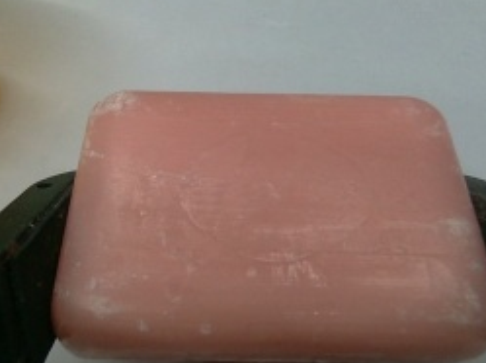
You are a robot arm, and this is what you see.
object length the soap at pixel x=274, y=239 ... 7 cm
the soap at pixel x=274, y=239 depth (from camera) ... 7 cm
the soap at pixel x=274, y=239 est. width ... 5 cm
